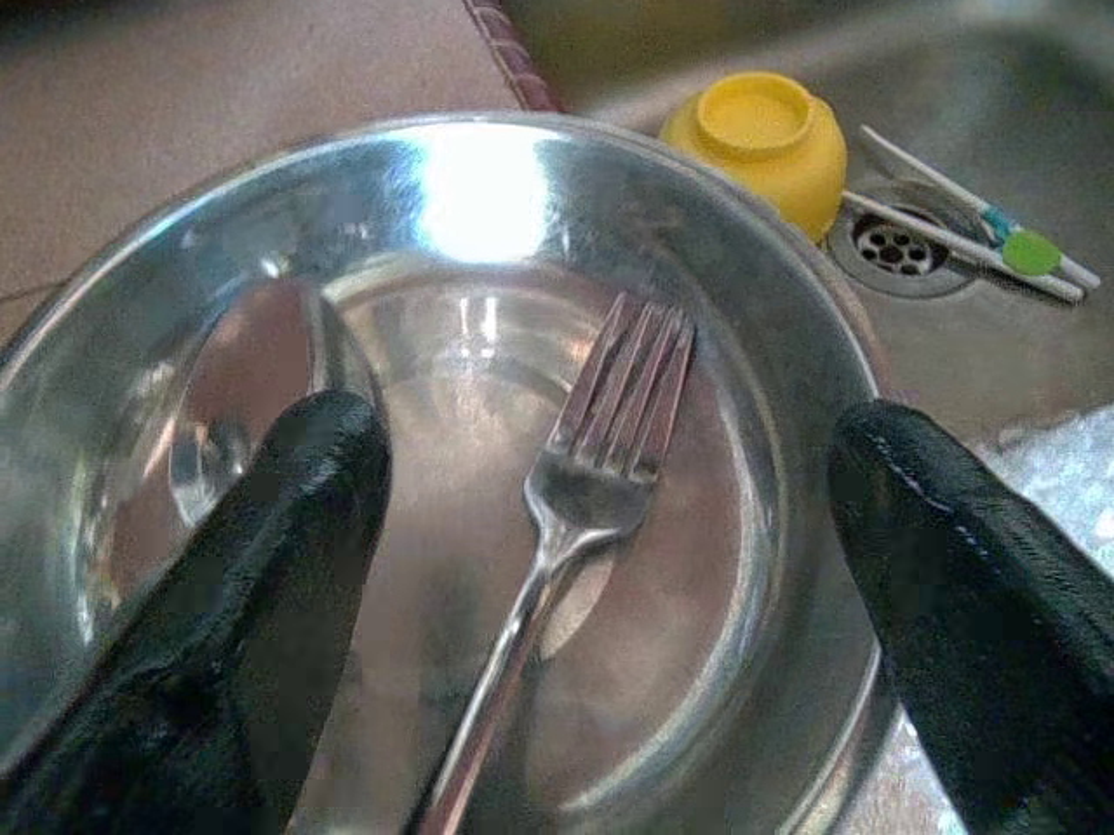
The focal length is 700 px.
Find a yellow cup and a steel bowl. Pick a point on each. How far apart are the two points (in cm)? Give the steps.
Yellow cup: pixel (756, 126), depth ≈ 35.3 cm
Steel bowl: pixel (702, 694), depth ≈ 12.5 cm
Gap in the image plane ≈ 21.0 cm
Depth gap = 35.3 - 12.5 = 22.8 cm
Straight-line distance = sqrt(gap in the image plane^2 + depth gap^2) = sqrt(21.0^2 + 22.8^2) = 31.0 cm
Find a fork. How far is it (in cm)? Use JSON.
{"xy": [594, 474], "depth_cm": 14.8}
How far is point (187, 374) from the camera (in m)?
0.158
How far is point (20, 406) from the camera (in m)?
0.144
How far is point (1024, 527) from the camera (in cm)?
7.0
